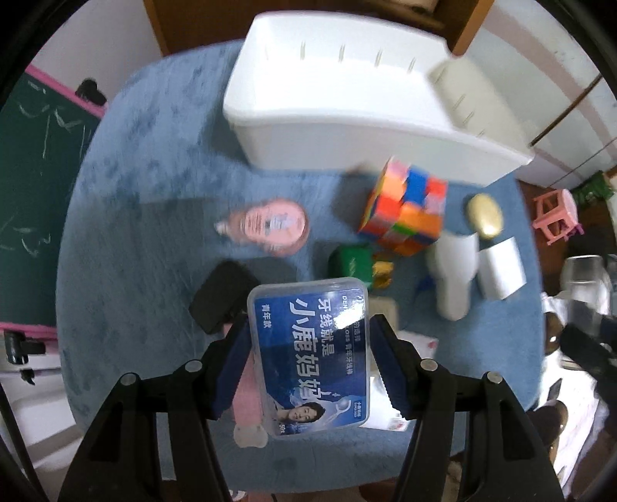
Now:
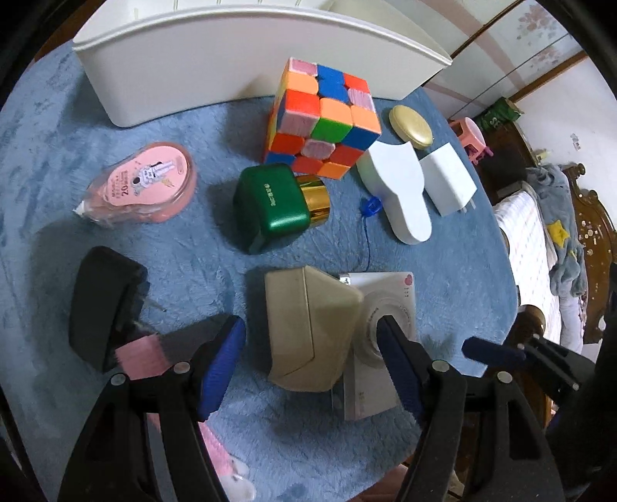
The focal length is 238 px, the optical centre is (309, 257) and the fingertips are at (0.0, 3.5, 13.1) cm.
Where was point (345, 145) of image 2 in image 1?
[414, 239]
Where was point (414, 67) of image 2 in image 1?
[497, 165]
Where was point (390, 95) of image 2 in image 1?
[474, 184]
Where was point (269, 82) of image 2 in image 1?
[374, 167]
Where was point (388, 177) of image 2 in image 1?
[444, 265]
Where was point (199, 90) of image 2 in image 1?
[321, 163]
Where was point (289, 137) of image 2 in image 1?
[375, 227]
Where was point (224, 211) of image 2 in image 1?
[321, 264]
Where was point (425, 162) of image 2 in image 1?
[482, 255]
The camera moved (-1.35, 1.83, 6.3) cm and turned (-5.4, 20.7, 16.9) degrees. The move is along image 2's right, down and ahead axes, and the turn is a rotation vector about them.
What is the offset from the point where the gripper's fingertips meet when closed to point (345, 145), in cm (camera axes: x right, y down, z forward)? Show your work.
In image 1: (414, 239)
Lens distortion: too large to triangulate
Estimated depth ≈ 12.0 cm
Right of the camera ≈ 2.0 cm
Down from the camera ≈ -6.2 cm
Offset = (right, down, depth) - fingertips = (2.0, -6.2, 12.0) - (0.0, 3.5, 13.1) = (2.0, -9.7, -1.1) cm
If I closed now, would that point be between the fingertips? no
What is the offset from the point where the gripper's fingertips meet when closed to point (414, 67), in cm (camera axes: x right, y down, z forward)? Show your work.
In image 1: (497, 165)
Lens distortion: too large to triangulate
Estimated depth ≈ 14.7 cm
Right of the camera ≈ 9.5 cm
Down from the camera ≈ -17.2 cm
Offset = (right, down, depth) - fingertips = (9.5, -17.2, 14.7) - (0.0, 3.5, 13.1) = (9.5, -20.7, 1.6) cm
If I closed now, would that point be between the fingertips? no
